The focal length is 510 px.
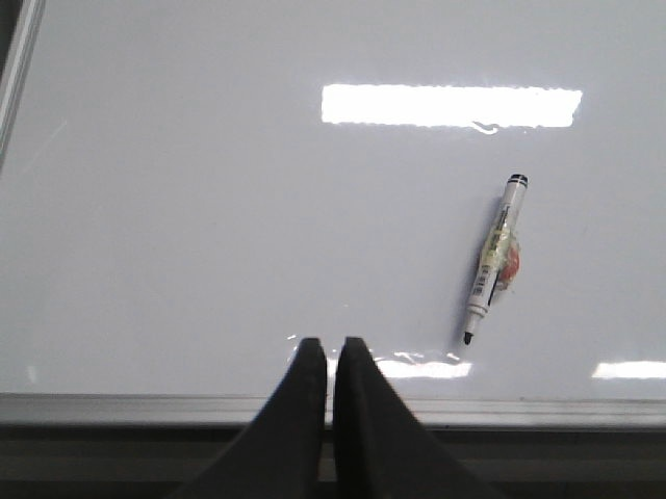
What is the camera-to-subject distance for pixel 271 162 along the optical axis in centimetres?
39.9

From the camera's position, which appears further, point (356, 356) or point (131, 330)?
point (131, 330)

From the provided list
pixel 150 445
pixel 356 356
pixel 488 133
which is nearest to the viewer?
pixel 356 356

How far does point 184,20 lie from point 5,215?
0.213 m

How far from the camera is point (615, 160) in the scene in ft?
1.407

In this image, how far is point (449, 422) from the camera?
347 millimetres

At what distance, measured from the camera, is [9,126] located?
0.398 metres

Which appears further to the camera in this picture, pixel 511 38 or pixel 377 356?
pixel 511 38

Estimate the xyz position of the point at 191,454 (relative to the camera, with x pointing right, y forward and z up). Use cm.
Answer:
(-9.4, 34.5, -15.1)

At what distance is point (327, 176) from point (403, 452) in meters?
0.336

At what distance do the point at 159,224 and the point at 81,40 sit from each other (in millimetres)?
180

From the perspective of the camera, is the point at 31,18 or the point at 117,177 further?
the point at 31,18

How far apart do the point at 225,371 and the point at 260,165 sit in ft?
0.507

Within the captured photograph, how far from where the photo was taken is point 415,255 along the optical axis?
15.20 inches

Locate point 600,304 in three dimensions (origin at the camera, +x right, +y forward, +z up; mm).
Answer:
(201, 389, -57)

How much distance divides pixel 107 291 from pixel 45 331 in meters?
0.045

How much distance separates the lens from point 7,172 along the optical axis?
1.236 feet

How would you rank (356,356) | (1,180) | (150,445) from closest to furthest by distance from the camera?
(356,356)
(150,445)
(1,180)

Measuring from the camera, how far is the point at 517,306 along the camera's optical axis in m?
0.382

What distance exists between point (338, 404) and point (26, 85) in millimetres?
414

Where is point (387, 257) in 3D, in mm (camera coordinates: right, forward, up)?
(40, 383, -21)

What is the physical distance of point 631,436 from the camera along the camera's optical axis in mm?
366

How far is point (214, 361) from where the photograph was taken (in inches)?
13.64
